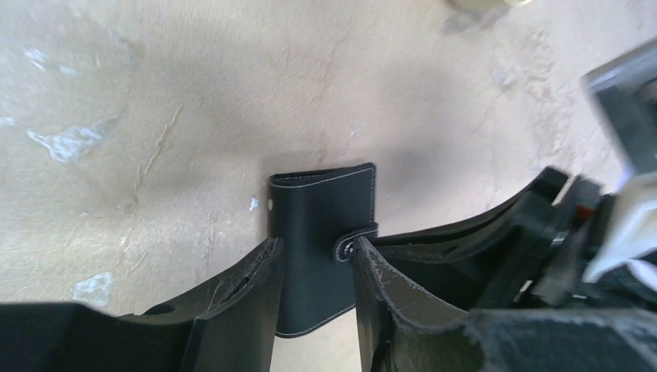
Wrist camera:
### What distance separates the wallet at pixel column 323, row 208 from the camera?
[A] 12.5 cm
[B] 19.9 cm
B

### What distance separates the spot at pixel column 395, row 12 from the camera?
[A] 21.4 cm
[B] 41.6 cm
A

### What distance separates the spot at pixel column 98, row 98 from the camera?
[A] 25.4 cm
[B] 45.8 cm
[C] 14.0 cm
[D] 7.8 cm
C

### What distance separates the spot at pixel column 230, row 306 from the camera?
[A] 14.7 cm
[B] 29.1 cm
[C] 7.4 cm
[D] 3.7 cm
C

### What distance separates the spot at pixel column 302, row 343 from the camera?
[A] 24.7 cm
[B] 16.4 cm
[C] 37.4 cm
A

